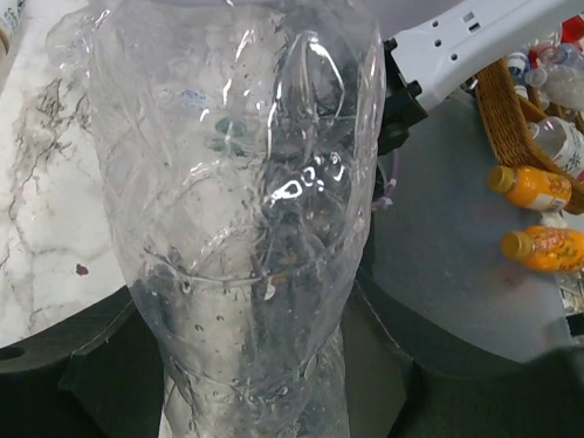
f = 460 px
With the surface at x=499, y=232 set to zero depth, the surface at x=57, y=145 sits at -328 millimetres.
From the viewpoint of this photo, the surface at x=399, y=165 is 613 millimetres away.
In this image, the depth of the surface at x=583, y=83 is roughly 820 millimetres.
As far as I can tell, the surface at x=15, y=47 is 372 millimetres from the camera.
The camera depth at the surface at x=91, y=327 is 89 millimetres.
